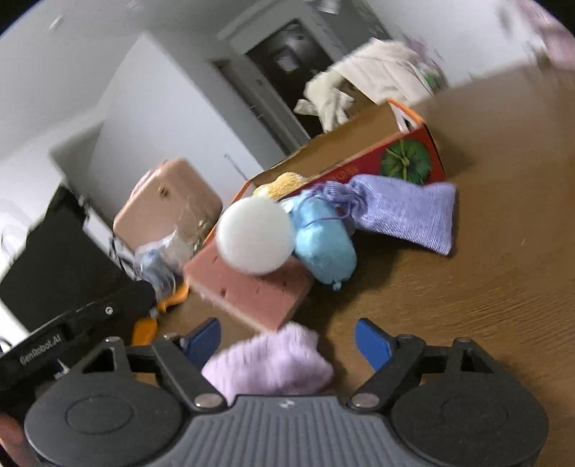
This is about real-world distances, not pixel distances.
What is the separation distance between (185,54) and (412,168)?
344.0 cm

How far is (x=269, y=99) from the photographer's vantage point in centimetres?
386.7

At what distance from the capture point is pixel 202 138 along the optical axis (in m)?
2.69

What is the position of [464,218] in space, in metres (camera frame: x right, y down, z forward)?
(0.156, -0.036, 0.199)

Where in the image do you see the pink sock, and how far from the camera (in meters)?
(270, 363), 0.181 meters

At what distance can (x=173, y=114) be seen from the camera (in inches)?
99.39

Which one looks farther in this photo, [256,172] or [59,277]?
[256,172]

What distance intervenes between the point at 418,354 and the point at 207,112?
3040 millimetres

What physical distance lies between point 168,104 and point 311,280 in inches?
123.96

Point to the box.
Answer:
(363,162)

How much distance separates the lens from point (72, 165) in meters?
3.13

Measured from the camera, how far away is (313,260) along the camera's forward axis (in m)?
0.20

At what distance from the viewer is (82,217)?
0.47 meters

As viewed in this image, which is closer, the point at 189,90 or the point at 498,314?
the point at 498,314

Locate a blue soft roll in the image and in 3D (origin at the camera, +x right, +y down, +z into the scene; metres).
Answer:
(323,243), at (0.025, -0.012, 0.195)

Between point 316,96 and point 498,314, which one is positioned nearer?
point 498,314

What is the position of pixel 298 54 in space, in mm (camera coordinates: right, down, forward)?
(163, -3458, 3531)

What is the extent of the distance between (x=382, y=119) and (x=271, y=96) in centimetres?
441.5

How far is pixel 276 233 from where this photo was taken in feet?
0.68

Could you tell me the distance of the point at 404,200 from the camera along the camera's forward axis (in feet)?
0.70

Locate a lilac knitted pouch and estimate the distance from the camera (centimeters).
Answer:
(404, 212), 20.7 centimeters
